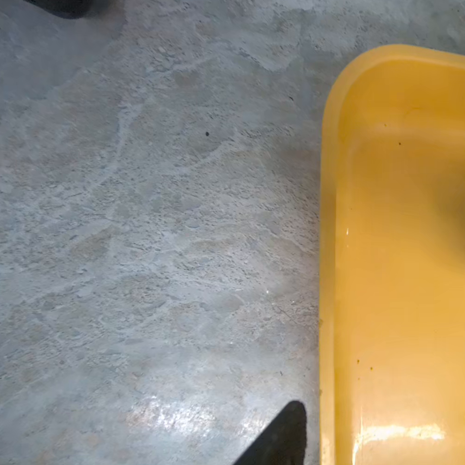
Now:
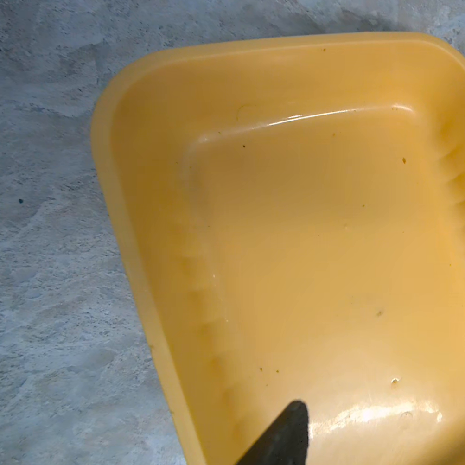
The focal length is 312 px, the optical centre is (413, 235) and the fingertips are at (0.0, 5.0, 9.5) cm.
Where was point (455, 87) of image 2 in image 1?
out of view
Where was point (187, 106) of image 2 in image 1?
[378, 96]
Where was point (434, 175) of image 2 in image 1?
out of view
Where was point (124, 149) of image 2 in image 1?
[337, 124]
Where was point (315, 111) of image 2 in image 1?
out of view
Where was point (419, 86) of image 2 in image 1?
out of view
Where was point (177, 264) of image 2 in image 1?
[333, 238]
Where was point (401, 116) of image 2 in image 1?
out of view
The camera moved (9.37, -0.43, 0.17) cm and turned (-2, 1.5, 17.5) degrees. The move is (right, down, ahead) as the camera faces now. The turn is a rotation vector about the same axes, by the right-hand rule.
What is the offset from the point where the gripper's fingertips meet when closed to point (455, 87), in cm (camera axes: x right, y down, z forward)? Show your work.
In image 1: out of view, so can't triangulate
Estimated depth: about 26.1 cm
Right of the camera: about 3.6 cm
Down from the camera: about -11.5 cm
From the fingertips = (right, down, depth) - fingertips = (3.6, -11.5, 26.1) - (0.0, 5.0, 9.5) = (3.6, -16.5, 16.6) cm
Would closing now pinch that exact spot? no
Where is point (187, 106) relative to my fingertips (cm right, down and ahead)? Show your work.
In image 1: (378, 96)
Lens distortion: small
Corrected for the turn = (378, 96) rotated by (2, -1.5, -17.5) degrees = (326, 101)
Disparity in x = 326 - 187 = 139 px
Pixels from centre = 326 - 413 = -87 px
Depth = (focal length * move right - pixels from centre * move ahead) / disparity = (312 * 9.37 - (-87) * 0.17) / 139 = (2923.44 - (-14.79)) / 139 = 2938.23 / 139 = 21.1 cm
Right of the camera: about -15.3 cm
Down from the camera: about -8.2 cm
From the fingertips = (right, down, depth) - fingertips = (-15.3, -8.2, 21.1) - (0.0, 5.0, 9.5) = (-15.3, -13.2, 11.6) cm
Would closing now pinch that exact spot? no
